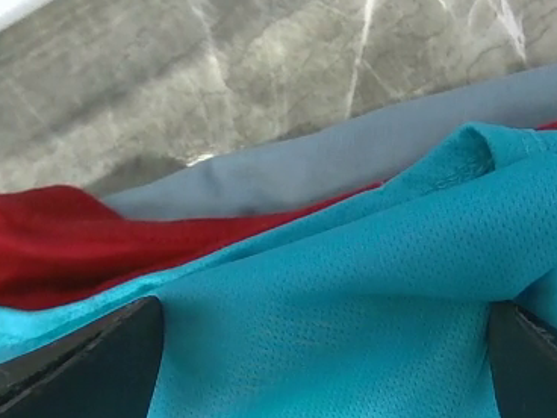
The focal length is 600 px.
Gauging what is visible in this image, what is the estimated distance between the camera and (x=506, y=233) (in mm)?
125

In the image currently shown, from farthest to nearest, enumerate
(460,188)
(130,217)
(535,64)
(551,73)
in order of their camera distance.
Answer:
(130,217)
(535,64)
(551,73)
(460,188)

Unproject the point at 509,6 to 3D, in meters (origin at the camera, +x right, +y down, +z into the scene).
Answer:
(0.084, -0.073, 0.211)

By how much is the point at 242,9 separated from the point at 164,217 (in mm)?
83

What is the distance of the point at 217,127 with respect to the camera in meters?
0.24

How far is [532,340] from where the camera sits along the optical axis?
0.11 m

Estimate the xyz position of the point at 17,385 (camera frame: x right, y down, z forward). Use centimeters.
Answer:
(-3.9, 2.7, 9.3)

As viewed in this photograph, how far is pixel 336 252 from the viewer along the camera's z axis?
137mm

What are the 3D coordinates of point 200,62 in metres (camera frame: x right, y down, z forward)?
(-0.029, -0.056, 0.237)

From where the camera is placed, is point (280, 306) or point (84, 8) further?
point (84, 8)

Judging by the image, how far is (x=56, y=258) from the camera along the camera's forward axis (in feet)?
0.58

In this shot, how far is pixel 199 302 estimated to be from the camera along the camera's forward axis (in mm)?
147

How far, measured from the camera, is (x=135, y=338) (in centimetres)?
13.2

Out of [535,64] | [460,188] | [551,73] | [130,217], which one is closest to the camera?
[460,188]

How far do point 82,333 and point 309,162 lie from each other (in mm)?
106

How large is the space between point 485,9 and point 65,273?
16.8cm

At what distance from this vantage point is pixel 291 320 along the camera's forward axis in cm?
14.0

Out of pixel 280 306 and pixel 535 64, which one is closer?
pixel 280 306

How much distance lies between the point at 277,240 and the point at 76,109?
0.433 feet

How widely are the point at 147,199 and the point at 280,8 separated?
0.09 m

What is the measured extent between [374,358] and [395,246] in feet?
0.10

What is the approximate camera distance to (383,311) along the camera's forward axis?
13.9cm
